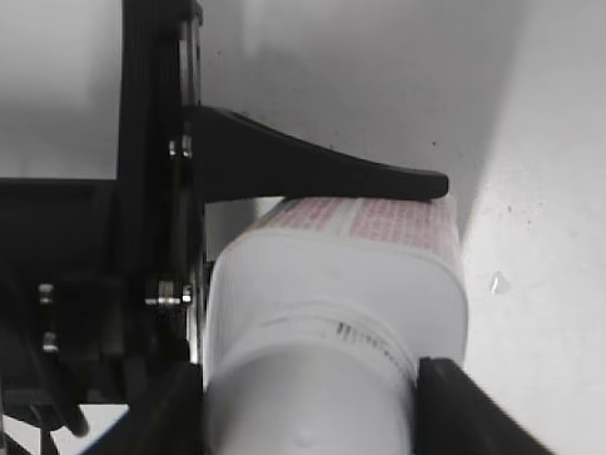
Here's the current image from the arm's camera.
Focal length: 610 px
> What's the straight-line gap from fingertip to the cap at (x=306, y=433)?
roughly 0.015 metres
